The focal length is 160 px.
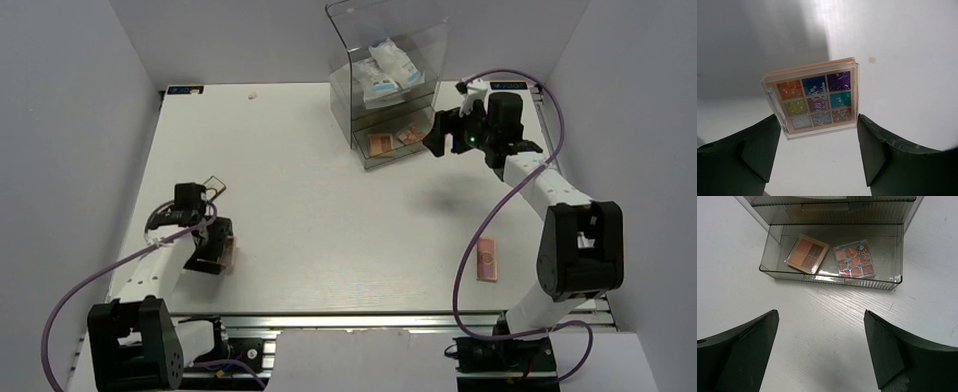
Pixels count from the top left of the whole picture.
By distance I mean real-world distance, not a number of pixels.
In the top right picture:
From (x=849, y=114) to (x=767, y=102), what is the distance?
3.56 inches

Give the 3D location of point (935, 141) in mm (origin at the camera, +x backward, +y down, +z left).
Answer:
(-345, 91, -242)

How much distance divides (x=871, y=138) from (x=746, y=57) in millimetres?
119

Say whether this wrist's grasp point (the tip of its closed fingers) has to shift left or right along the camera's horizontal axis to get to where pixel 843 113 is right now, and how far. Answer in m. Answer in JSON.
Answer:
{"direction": "right", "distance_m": 0.021}

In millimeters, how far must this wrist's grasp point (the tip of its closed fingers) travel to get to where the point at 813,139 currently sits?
92

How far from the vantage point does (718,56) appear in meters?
0.13

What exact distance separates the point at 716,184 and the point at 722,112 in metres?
0.12

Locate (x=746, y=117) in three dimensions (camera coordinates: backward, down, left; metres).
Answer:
(-0.176, 0.019, 0.086)

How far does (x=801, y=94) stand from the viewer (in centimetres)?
11.4

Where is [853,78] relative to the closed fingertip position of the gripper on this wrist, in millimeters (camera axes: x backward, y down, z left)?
(36, -31, -26)

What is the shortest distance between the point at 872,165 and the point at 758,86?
12.3 centimetres

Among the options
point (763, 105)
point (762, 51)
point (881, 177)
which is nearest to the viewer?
point (881, 177)

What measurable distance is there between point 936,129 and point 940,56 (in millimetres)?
181

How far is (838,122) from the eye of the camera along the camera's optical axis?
0.14 m

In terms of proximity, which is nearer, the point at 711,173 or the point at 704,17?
the point at 711,173

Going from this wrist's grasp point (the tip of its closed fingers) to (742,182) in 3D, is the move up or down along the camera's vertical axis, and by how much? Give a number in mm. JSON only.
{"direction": "down", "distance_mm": 26}

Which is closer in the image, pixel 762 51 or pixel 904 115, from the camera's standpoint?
pixel 762 51

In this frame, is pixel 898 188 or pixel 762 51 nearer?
pixel 898 188

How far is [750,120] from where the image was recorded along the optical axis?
0.18 metres

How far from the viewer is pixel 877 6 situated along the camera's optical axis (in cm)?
13.8

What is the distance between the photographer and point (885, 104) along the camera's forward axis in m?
0.22

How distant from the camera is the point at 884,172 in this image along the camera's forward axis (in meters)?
0.08

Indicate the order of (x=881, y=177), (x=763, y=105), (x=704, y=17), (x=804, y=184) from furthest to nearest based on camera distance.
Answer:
1. (x=804, y=184)
2. (x=763, y=105)
3. (x=704, y=17)
4. (x=881, y=177)

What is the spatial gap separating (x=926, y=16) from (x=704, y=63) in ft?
0.68

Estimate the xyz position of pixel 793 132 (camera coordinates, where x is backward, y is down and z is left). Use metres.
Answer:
(-0.137, 0.028, 0.026)

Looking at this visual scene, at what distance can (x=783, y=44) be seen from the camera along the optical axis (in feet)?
0.45

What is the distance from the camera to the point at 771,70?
0.490 feet
